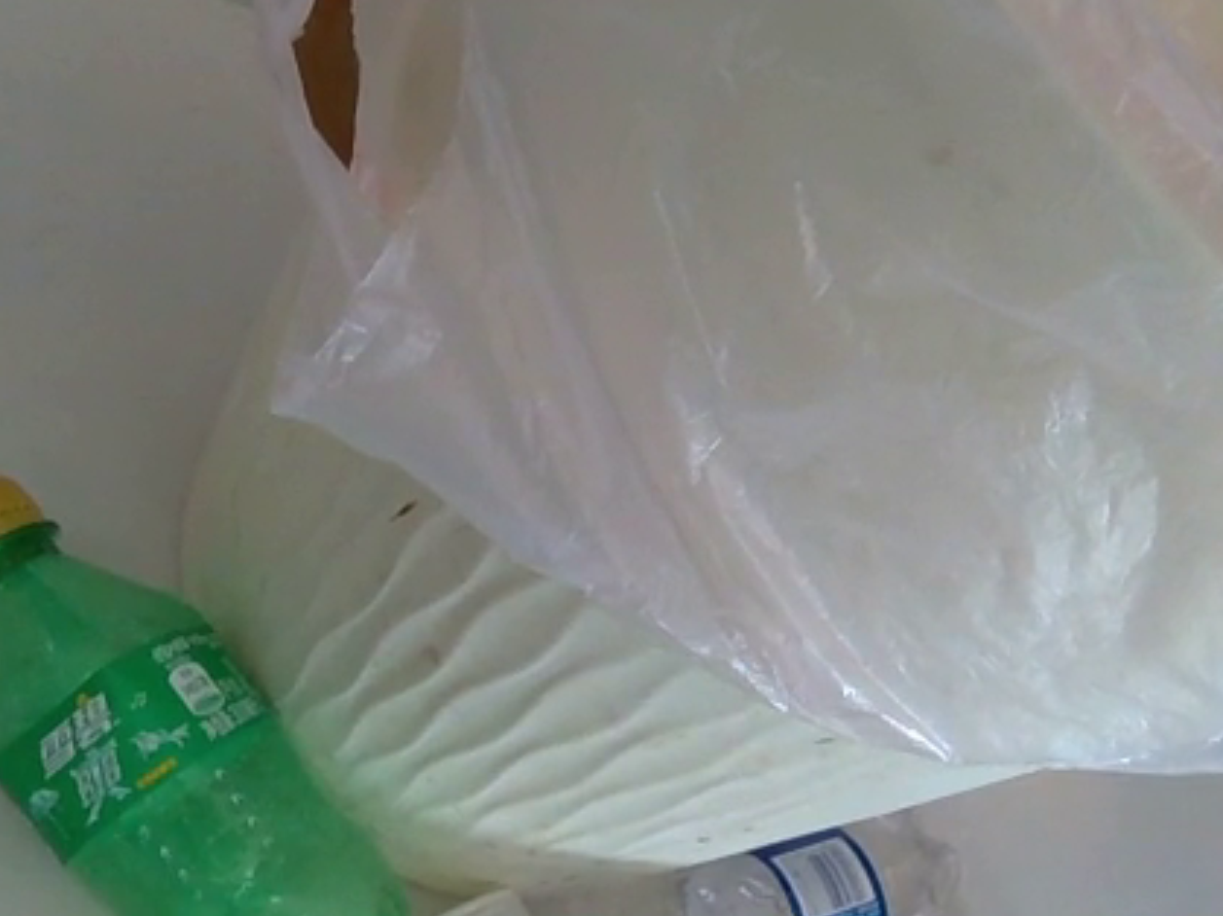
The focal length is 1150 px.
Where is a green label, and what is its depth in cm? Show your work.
Location: (173, 695)
Endpoints: (88, 681), (162, 783)
Apparent span = √((162 − 88)² + (783 − 681)²) = 126 px
Physical span ≈ 2.9 cm
Distance = focal length × physical span / apparent span = 1150 × 2.9 / 126 = 26.5 cm
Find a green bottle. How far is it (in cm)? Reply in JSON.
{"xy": [161, 774], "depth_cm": 26.5}
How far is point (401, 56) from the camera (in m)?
0.163
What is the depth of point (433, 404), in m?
0.157
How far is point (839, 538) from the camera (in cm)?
15.9
